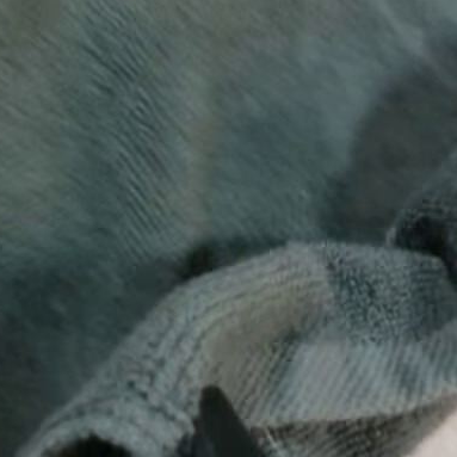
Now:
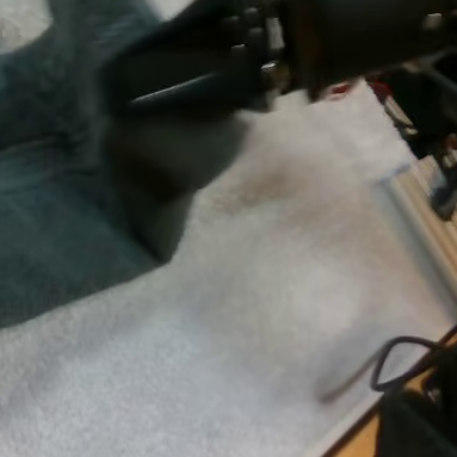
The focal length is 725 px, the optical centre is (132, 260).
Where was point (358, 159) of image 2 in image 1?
out of view
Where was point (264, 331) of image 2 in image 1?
out of view
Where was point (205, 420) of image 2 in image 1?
out of view
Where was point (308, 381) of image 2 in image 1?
out of view
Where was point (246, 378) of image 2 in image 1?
out of view
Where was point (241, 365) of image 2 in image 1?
out of view
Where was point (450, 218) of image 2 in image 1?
out of view
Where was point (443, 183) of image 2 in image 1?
out of view
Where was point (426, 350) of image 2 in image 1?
out of view
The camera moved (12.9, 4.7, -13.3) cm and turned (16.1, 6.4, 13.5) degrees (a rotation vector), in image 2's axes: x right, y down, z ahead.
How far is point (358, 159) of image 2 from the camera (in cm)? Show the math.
In image 1: out of view, so can't triangulate
Depth by eye ~ 58.3 cm
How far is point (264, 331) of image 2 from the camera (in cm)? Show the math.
In image 1: out of view, so can't triangulate
Depth by eye ~ 44.0 cm
